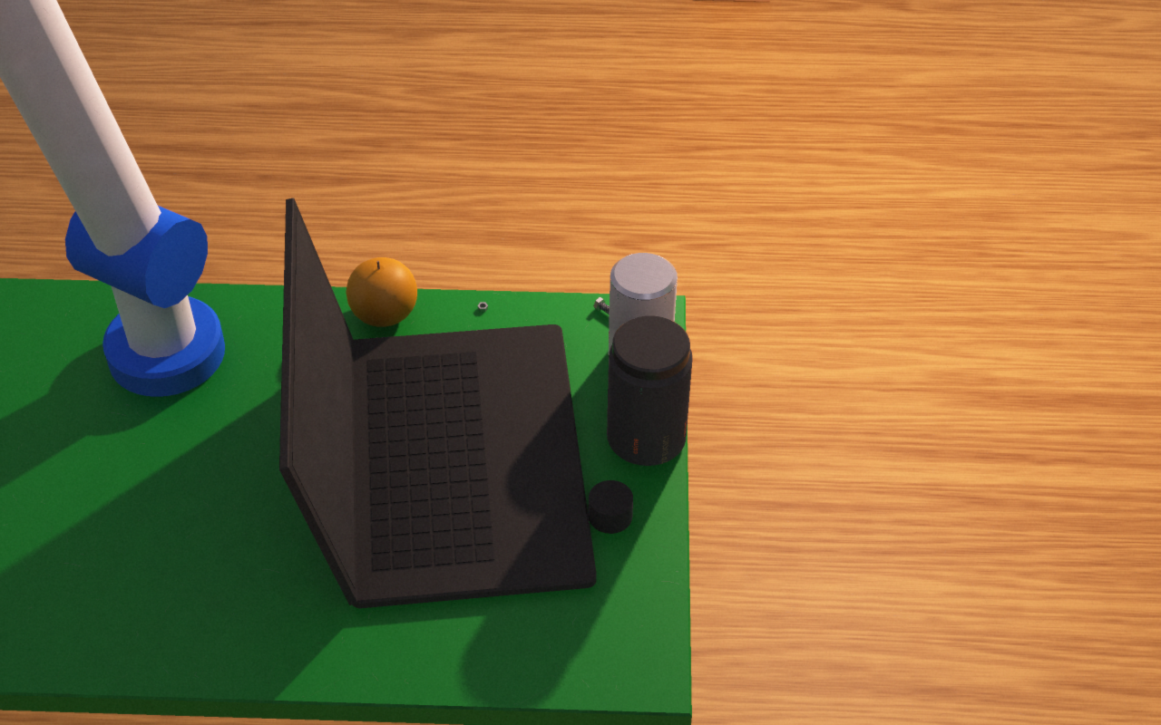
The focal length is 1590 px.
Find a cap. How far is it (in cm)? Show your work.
Pixel: (610, 507)
Endpoints: (610, 480), (610, 533)
Size in the image = 533 - 480 = 53 px
True size ≈ 4.9 cm
Distance = focal length · true size / size in the image = 1590 · 4.9 / 53 = 147.0 cm
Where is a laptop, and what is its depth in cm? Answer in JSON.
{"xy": [429, 451], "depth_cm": 154.6}
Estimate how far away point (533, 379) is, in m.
1.612
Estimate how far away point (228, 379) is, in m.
1.627
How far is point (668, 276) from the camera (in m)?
1.556
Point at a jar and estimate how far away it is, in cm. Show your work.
Pixel: (648, 390)
Endpoints: (607, 389), (689, 392)
Size in the image = √((689 - 607)² + (392 - 389)²) = 82 px
True size ≈ 7.6 cm
Distance = focal length · true size / size in the image = 1590 · 7.6 / 82 = 147.4 cm
